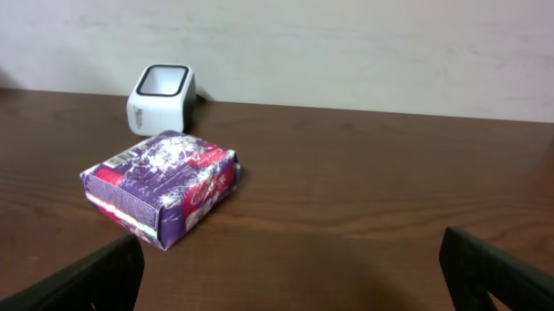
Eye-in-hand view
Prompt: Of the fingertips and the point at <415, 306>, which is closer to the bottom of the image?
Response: The point at <415, 306>

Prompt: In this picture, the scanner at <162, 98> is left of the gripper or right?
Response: left

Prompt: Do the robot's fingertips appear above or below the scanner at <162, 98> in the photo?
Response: Below

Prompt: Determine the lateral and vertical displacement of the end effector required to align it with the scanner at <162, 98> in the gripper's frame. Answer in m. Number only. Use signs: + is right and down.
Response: (-0.194, 0.044)

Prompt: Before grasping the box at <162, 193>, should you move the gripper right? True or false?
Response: False

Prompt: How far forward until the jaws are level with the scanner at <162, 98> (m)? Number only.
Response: 0.376

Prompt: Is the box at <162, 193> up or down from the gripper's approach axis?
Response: down

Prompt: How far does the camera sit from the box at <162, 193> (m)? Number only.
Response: 0.276

